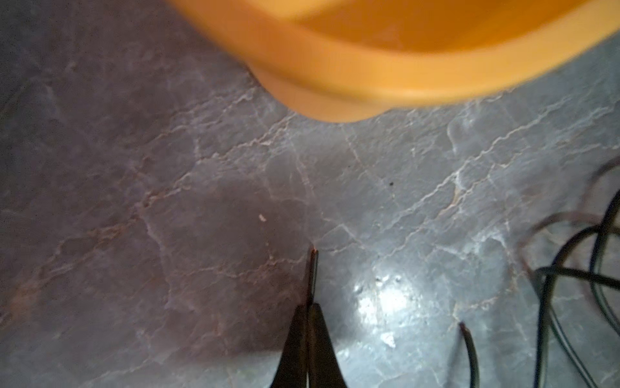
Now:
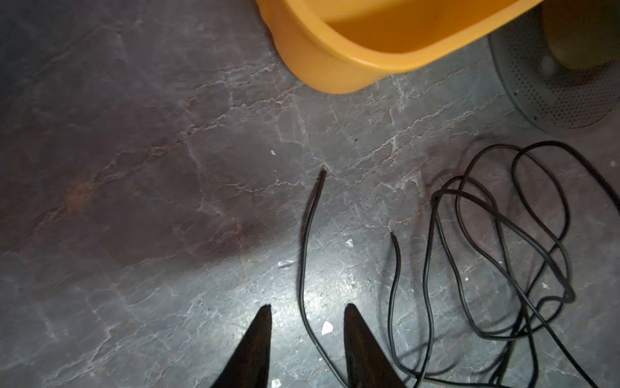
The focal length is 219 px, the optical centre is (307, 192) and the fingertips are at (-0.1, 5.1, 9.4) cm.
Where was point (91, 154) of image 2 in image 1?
[32, 244]
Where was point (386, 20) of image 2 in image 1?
out of view
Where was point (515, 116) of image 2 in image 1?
out of view
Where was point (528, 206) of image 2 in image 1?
out of view
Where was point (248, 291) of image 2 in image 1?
out of view
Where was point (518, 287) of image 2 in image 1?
out of view
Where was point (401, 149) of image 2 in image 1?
[471, 190]
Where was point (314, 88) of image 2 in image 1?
[315, 118]
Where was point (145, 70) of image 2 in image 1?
[84, 127]
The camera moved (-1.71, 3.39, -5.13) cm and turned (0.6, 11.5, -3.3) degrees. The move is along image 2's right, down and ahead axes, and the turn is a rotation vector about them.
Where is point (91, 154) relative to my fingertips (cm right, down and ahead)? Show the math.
Match in image 1: (32, 244)
Lens distortion: small
With the camera's turn undone = (32, 244) rotated by (-0.6, -11.5, 3.3) degrees = (-128, 243)
Parallax in x = -128 − 91 = -219 px
Pixels from centre = -128 − 307 = -435 px
Depth = (focal length × move right − pixels from centre × move ahead) / parallax = (219 × (-1.71) − (-435) × (-5.13)) / (-219) = (-374.49 − 2231.55) / (-219) = -2606.04 / (-219) = 11.9 cm
Right of the camera ≈ -11.8 cm
Down from the camera ≈ -1.9 cm
From the fingertips = (right, down, depth) − fingertips = (-11.8, -1.9, 11.9) − (-0.1, 5.1, 9.4) = (-11.7, -7.0, 2.5) cm
Between the fingers? no
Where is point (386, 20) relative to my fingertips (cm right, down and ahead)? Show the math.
Match in image 1: out of view, so can't triangulate
Estimated depth ≈ 15.3 cm
Right of the camera ≈ 5.5 cm
Down from the camera ≈ -11.3 cm
From the fingertips = (right, down, depth) − fingertips = (5.5, -11.3, 15.3) − (-0.1, 5.1, 9.4) = (5.6, -16.4, 5.9) cm
Between the fingers? no
